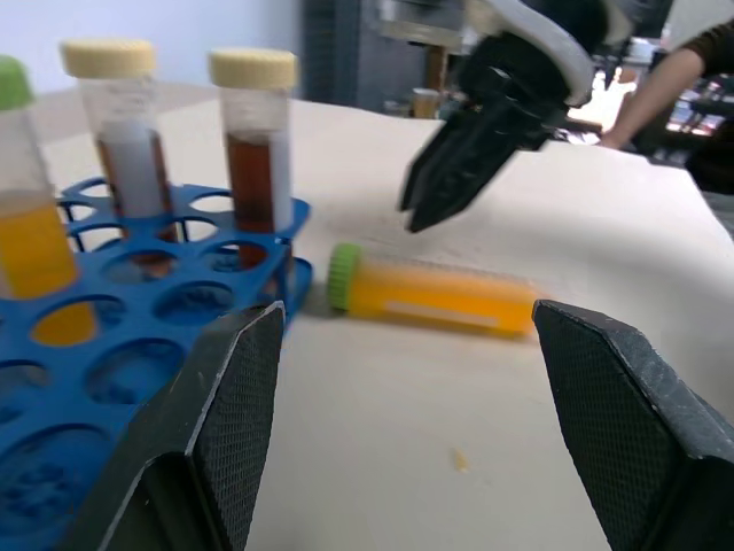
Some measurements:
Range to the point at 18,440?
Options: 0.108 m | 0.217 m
0.108 m

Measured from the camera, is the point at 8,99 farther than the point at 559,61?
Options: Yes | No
No

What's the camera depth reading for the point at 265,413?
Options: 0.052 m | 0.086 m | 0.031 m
0.086 m

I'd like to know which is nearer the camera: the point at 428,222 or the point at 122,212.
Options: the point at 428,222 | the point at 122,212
the point at 122,212

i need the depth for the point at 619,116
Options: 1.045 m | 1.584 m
1.045 m

